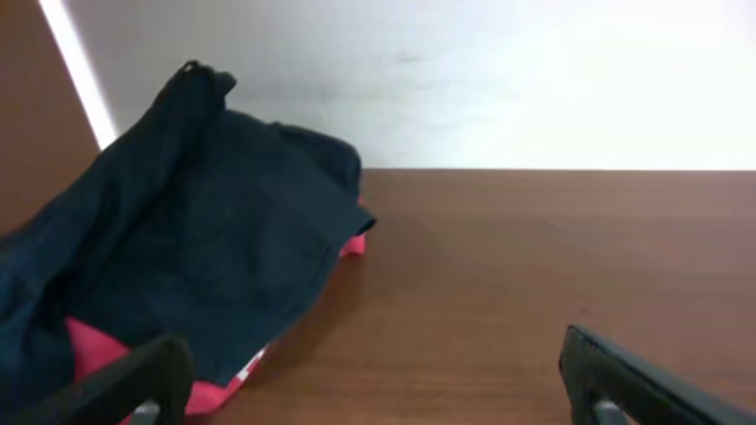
To bring the red shirt @ <102, 347> to the middle of the view, should the viewport pan right or left?
[1] left
[2] right

[1] left

Which way should the clothes @ <202, 236> slide to get farther from the centre of the photo, left or right?
[1] left
[2] right

[1] left

